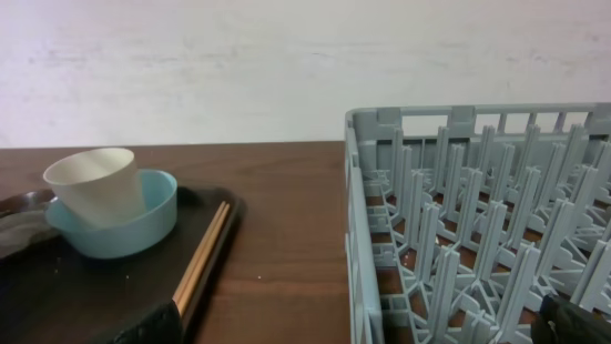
Which way, left or right, should a helper shove the white cup near [97, 192], as seen by the camera, so the gap between it and the gripper grows? Answer: Left.
If the gripper is at the image centre, which way, left or right, must it move in the image to reach the white cup near [97, 192]? Answer: Left.
